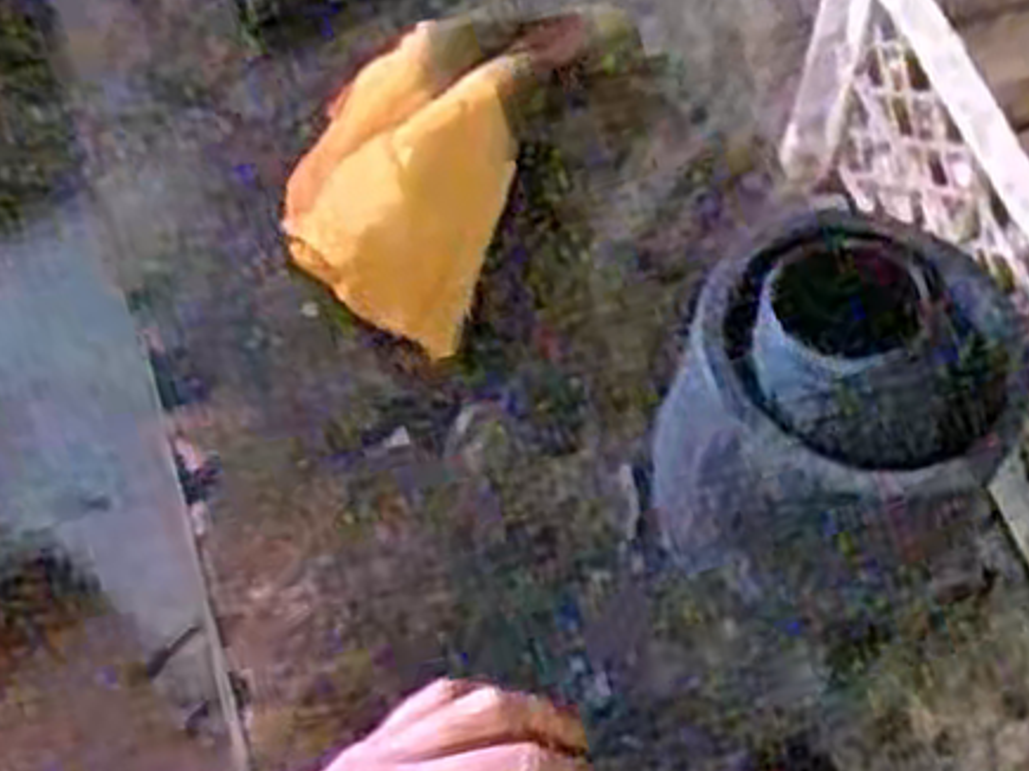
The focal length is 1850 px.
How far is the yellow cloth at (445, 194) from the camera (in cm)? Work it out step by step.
Endpoints: (611, 8), (422, 355)
True size: about 14.7 cm
Apparent size = sqrt((611 - 422)^2 + (355 - 8)^2) = 395 px
Depth = focal length * true size / apparent size = 1850 * 14.7 / 395 = 68.8 cm
